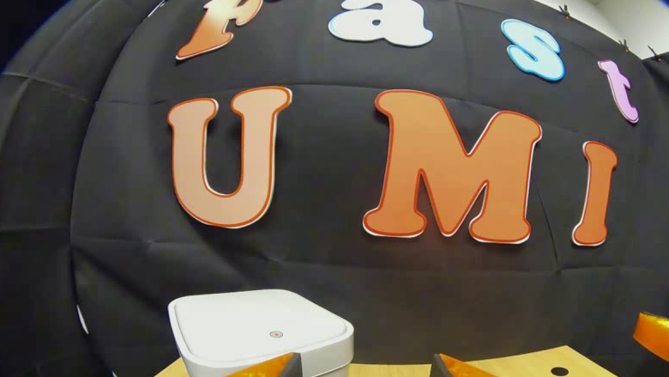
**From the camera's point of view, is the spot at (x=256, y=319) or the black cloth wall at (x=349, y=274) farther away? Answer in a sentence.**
Comparing how far the black cloth wall at (x=349, y=274) and the spot at (x=256, y=319) are from the camera, the farther is the black cloth wall at (x=349, y=274).

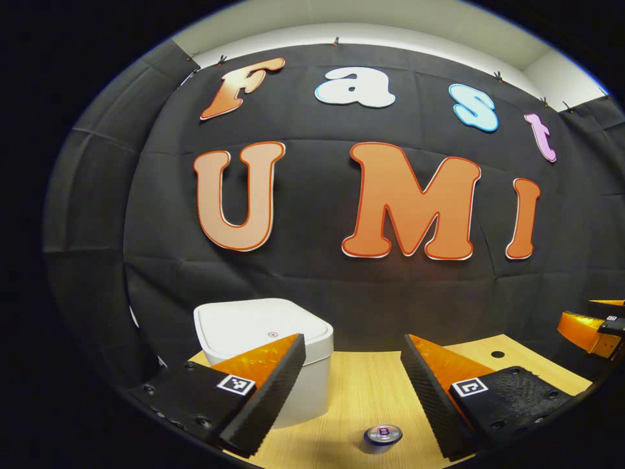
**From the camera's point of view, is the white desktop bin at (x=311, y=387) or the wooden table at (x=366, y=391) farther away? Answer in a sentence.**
Comparing how far the wooden table at (x=366, y=391) and the white desktop bin at (x=311, y=387) are from the camera, the farther is the wooden table.

